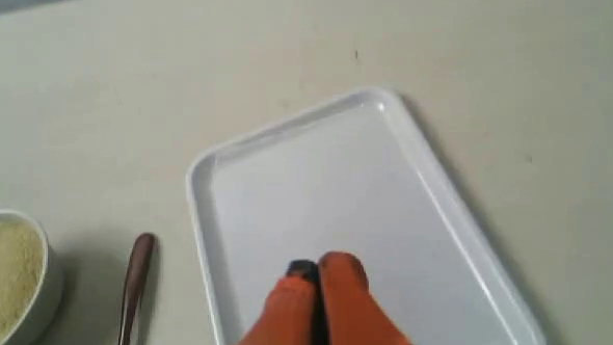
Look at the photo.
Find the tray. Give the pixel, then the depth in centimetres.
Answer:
(347, 193), 40.6cm
